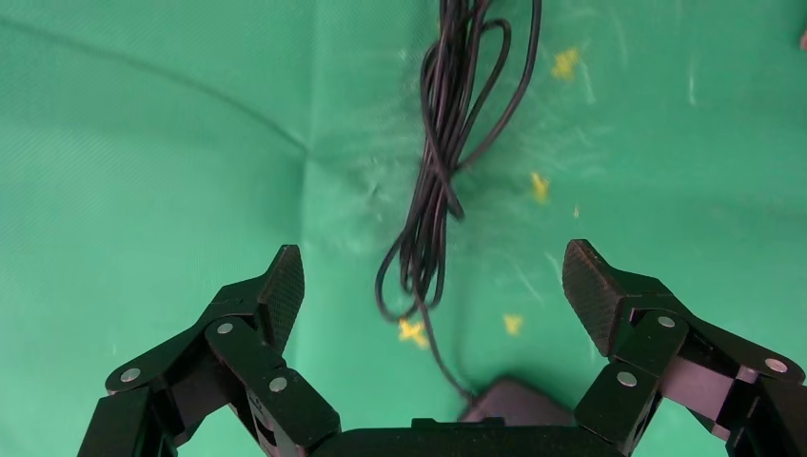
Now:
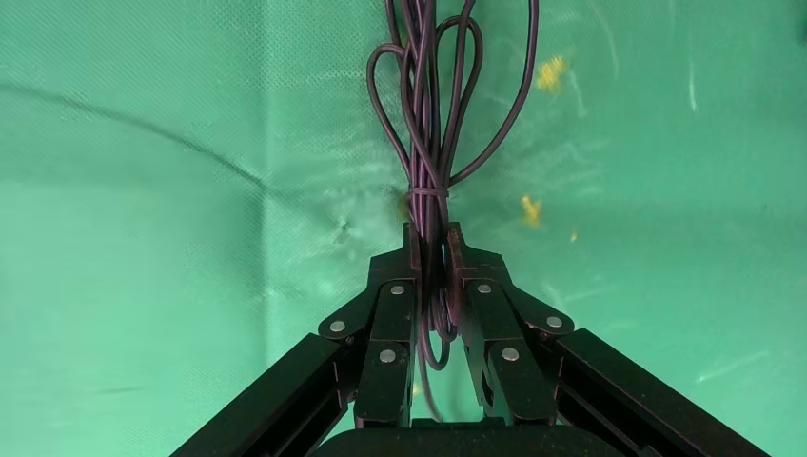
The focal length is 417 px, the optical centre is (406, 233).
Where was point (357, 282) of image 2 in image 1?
[382, 242]
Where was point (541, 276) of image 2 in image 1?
[545, 246]
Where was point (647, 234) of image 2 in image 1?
[643, 214]
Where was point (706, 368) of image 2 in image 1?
hidden
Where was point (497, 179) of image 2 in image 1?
[511, 156]
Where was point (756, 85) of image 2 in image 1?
[750, 83]
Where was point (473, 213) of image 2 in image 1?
[488, 186]
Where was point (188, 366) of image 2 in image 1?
hidden
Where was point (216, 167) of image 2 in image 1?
[266, 131]
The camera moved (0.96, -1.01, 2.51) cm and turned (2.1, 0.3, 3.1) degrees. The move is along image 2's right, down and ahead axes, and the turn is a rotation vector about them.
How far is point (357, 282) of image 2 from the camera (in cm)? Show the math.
Same point in image 1: (382, 242)
Lens distortion: small
Without the rotation = (382, 242) rotated by (-2.1, -0.3, -3.1) degrees = (381, 259)
Parallax in x = 381 - 357 = 24 px
Pixels from centre = 381 - 406 = -25 px
Depth = (focal length · move right - pixels from centre · move ahead) / parallax = (417 · 0.96 - (-25) · 2.51) / 24 = (400.32 - (-62.75)) / 24 = 463.07 / 24 = 19.3 cm
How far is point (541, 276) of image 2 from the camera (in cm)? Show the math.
Same point in image 1: (545, 246)
Lens distortion: small
Without the rotation = (545, 246) rotated by (-2.1, -0.3, -3.1) degrees = (544, 254)
Parallax in y = 254 - 276 = -22 px
Pixels from centre = 254 - 233 = 21 px
Depth = (focal length · move down - pixels from centre · move ahead) / parallax = (417 · (-1.01) - 21 · 2.51) / (-22) = (-421.17 - 52.71) / (-22) = -473.88 / (-22) = 21.5 cm
